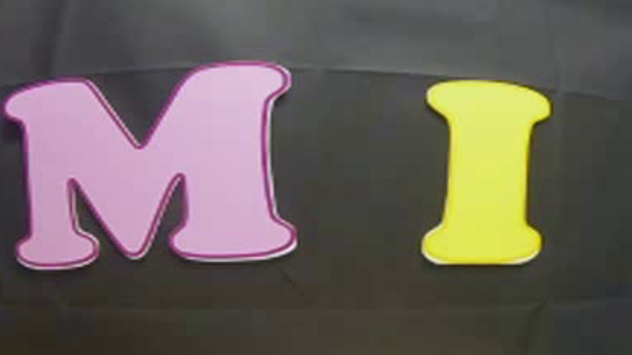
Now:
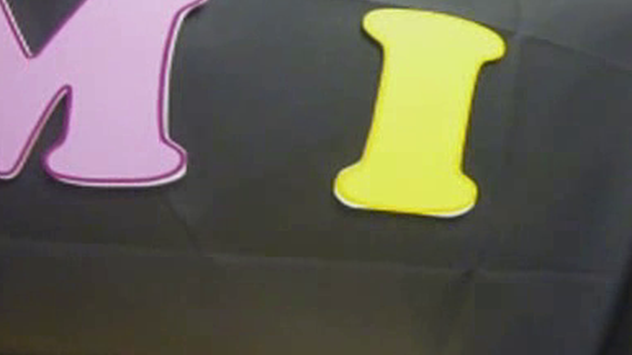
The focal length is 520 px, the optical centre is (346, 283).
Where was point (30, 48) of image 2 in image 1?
[136, 138]
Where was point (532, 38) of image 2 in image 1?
[572, 93]
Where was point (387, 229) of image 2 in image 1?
[468, 277]
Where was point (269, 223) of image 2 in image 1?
[370, 280]
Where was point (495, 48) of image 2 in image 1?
[542, 108]
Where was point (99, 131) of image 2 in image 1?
[215, 213]
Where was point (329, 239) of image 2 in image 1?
[421, 290]
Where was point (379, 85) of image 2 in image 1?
[449, 155]
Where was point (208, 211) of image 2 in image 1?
[317, 275]
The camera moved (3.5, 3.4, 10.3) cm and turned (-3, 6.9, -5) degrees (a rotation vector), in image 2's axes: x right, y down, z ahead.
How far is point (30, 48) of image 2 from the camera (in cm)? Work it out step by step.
Match in image 1: (136, 138)
Lens distortion: too large to triangulate
Depth by eye: about 41.8 cm
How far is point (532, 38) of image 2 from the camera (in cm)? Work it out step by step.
Match in image 1: (572, 93)
Lens distortion: too large to triangulate
Depth by eye: about 53.2 cm
